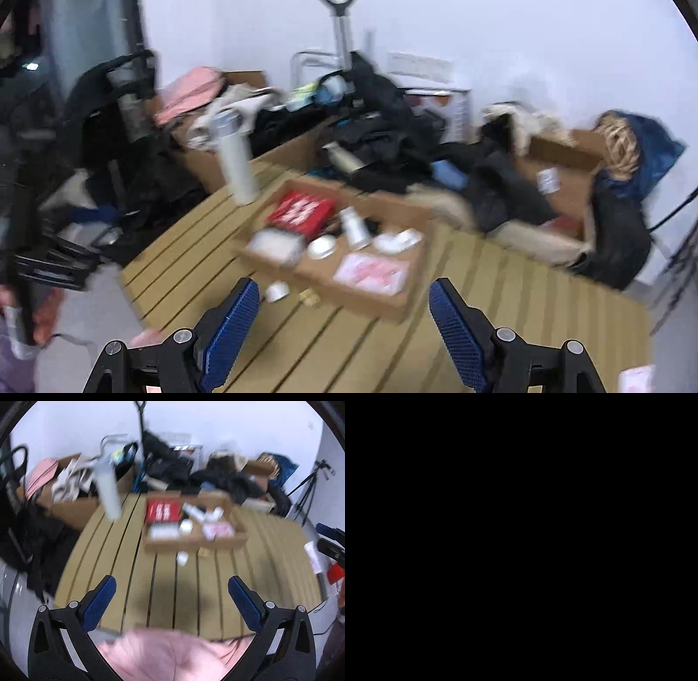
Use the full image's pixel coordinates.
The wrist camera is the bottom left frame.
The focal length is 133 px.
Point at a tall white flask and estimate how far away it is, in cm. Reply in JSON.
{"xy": [107, 491], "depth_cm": 36.0}
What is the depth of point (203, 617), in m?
0.268
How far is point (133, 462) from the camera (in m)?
0.760
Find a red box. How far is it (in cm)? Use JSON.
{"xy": [163, 512], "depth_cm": 43.7}
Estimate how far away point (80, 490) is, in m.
0.544
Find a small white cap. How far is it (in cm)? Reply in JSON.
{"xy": [182, 557], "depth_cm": 35.6}
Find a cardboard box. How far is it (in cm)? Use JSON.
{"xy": [195, 539], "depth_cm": 33.2}
